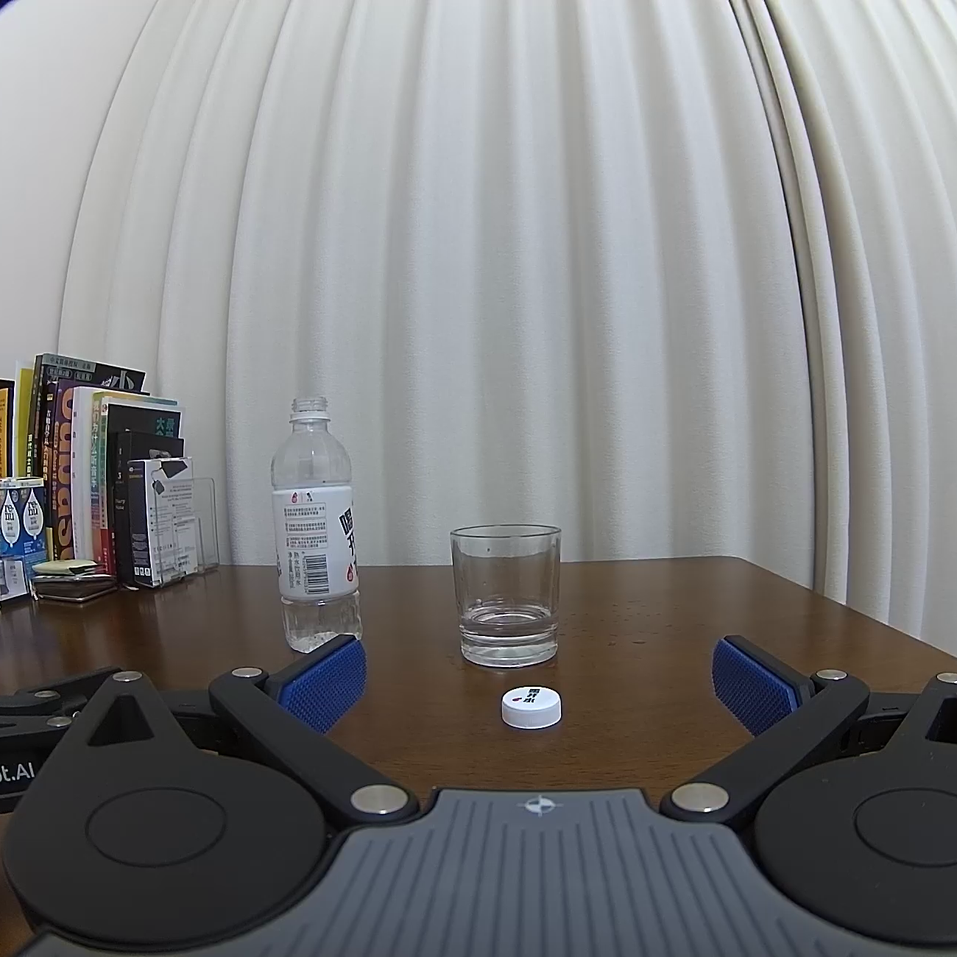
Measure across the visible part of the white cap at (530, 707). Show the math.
True span ~ 2.8 cm
Opposite edges: (501, 707), (560, 707)
Span in pixels = 560 - 501 = 59 px
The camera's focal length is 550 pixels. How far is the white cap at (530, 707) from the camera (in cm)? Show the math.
Depth = focal length * true span / span in pixels = 550 * 2.8 / 59 = 26.1 cm
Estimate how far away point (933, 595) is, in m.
0.719
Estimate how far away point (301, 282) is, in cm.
70.1
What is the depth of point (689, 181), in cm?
68.9
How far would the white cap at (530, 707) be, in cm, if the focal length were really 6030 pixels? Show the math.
Depth = focal length * true span / span in pixels = 6030 * 2.8 / 59 = 286.2 cm
